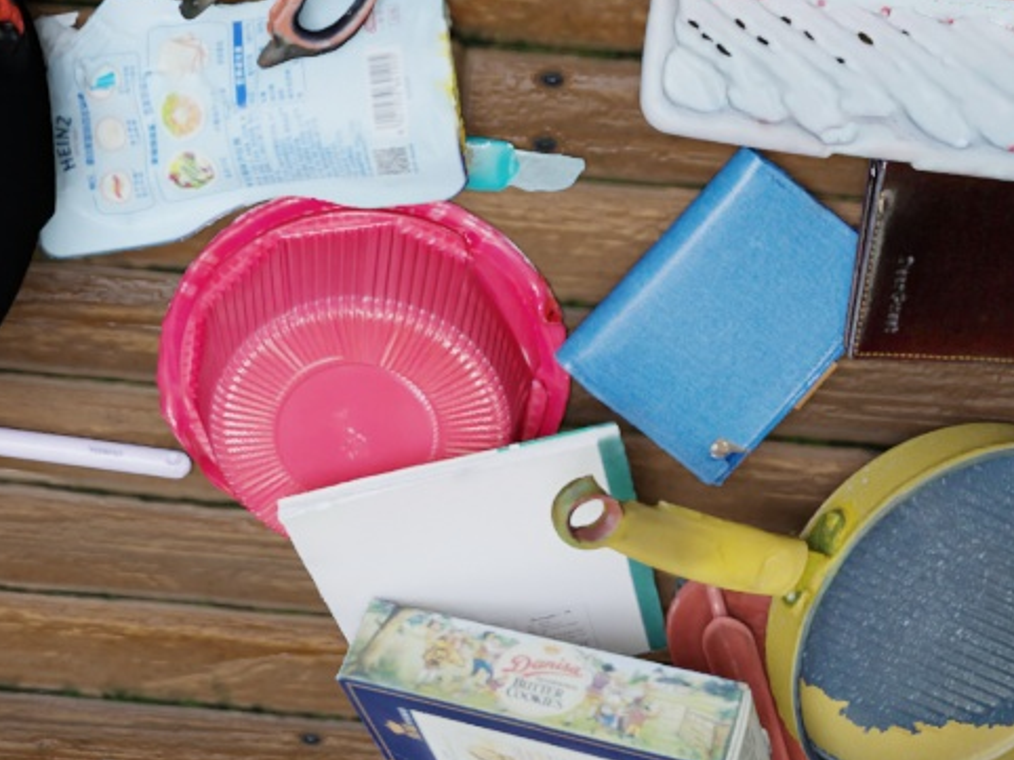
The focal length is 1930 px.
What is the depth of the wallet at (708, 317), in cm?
86.9
